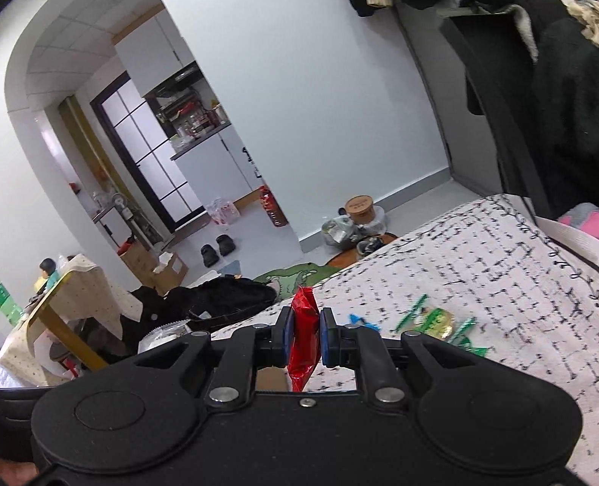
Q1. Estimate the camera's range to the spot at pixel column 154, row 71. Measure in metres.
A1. about 1.96m

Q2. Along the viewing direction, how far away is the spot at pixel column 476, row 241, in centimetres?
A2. about 35cm

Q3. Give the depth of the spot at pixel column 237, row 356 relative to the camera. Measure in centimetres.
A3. about 8cm

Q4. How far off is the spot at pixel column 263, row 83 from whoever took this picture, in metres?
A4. about 1.11m

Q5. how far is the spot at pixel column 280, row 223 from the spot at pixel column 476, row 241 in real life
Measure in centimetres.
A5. about 155cm

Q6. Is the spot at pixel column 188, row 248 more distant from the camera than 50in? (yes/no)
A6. yes

